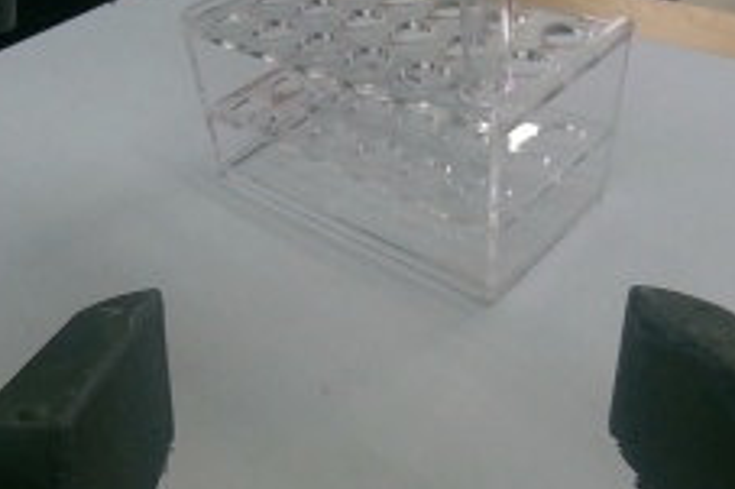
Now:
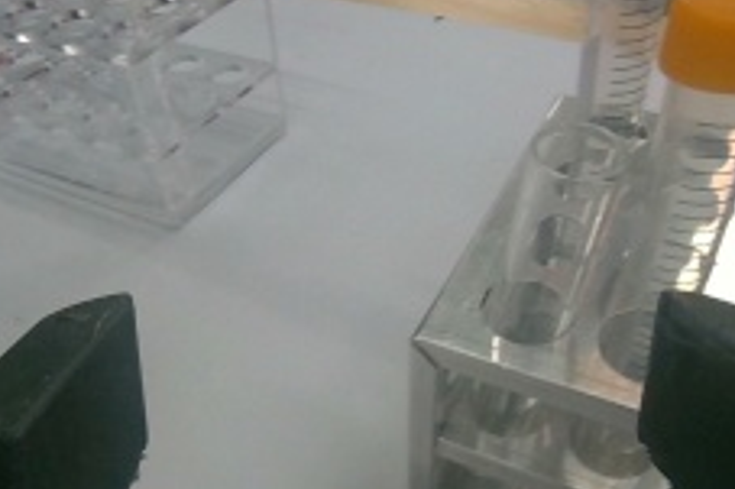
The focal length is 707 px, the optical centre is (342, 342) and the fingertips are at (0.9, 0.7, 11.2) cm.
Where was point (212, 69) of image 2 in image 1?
[543, 128]
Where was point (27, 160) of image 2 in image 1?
[326, 206]
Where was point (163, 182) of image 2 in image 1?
[490, 255]
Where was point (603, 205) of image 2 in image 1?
out of view
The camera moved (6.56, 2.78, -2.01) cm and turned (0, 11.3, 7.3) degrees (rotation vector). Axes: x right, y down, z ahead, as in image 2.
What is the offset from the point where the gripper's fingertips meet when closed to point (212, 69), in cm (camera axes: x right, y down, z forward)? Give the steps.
Same point in image 1: (543, 128)
Lens distortion: small
Corrected for the turn = (543, 128) rotated by (0, -11.3, -7.3) degrees = (371, 120)
Disparity in x = 371 - 212 = 159 px
Pixels from centre = 371 - 342 = 29 px
Depth = (focal length · move right - pixels from centre · move ahead) / disparity = (707 · 6.56 - 29 · (-2.01)) / 159 = (4637.92 - (-58.29)) / 159 = 4696.21 / 159 = 29.5 cm
Right of the camera = (x - centre x) · depth / focal length = (212 - 342) · 29.5 / 707 = -5.4 cm
Down from the camera = (y - centre y) · depth / focal length = (69 - 342) · 29.5 / 707 = -11.4 cm
Offset = (right, down, depth) - fingertips = (-5.4, -11.4, 29.5) - (0.9, 0.7, 11.2) = (-6.3, -12.1, 18.3) cm
Between the fingers? no
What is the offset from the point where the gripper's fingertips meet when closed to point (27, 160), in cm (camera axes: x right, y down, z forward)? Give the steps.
Same point in image 1: (326, 206)
Lens distortion: small
Corrected for the turn = (326, 206) rotated by (0, -11.3, -7.3) degrees = (167, 215)
Disparity in x = 167 - 27 = 140 px
Pixels from centre = 167 - 342 = -175 px
Depth = (focal length · move right - pixels from centre · move ahead) / disparity = (707 · 6.56 - (-175) · (-2.01)) / 140 = (4637.92 - 351.75) / 140 = 4286.17 / 140 = 30.6 cm
Right of the camera = (x - centre x) · depth / focal length = (27 - 342) · 30.6 / 707 = -13.6 cm
Down from the camera = (y - centre y) · depth / focal length = (160 - 342) · 30.6 / 707 = -7.9 cm
Offset = (right, down, depth) - fingertips = (-13.6, -7.9, 30.6) - (0.9, 0.7, 11.2) = (-14.5, -8.6, 19.4) cm
Between the fingers? no
